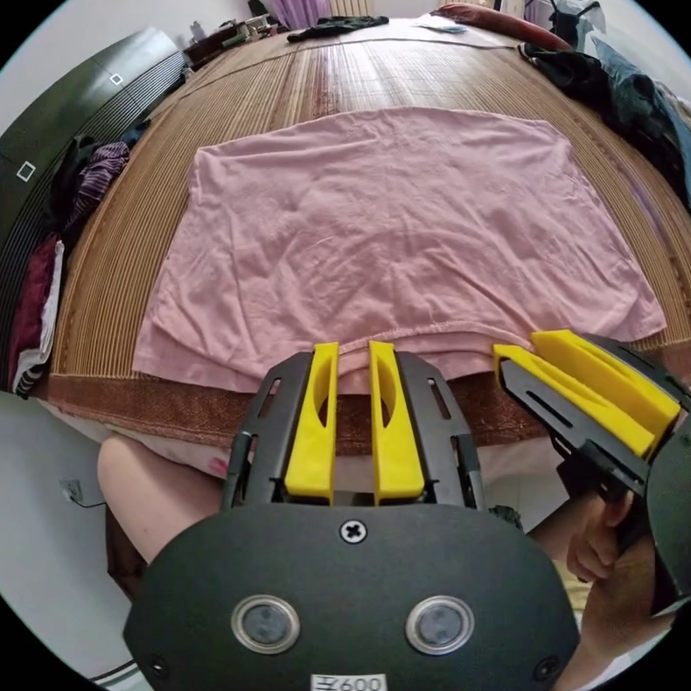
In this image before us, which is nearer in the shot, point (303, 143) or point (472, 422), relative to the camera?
point (472, 422)

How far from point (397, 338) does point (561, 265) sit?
34.5 centimetres

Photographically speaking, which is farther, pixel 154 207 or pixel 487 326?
pixel 154 207

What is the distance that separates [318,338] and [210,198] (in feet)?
1.520

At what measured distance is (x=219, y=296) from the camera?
0.419 meters

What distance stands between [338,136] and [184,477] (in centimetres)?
89.6

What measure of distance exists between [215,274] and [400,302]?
0.351 meters

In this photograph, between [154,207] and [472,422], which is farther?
[154,207]

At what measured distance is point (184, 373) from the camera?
0.401 metres

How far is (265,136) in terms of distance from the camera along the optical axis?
51.5cm

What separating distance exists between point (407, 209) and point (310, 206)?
0.185m

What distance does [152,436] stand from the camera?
39.7 centimetres

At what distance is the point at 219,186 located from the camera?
0.489 m

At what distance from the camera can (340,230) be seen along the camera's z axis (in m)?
0.412

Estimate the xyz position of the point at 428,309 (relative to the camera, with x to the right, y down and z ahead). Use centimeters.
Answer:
(12.5, -5.6, 35.8)

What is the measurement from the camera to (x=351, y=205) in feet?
1.383

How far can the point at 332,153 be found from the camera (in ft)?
1.531

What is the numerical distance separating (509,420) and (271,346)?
38.4cm

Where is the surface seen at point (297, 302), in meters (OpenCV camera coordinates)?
(-0.078, -0.071, 0.393)

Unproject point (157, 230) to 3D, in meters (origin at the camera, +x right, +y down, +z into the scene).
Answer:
(-0.530, -0.321, 0.528)

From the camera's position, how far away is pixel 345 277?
0.390m
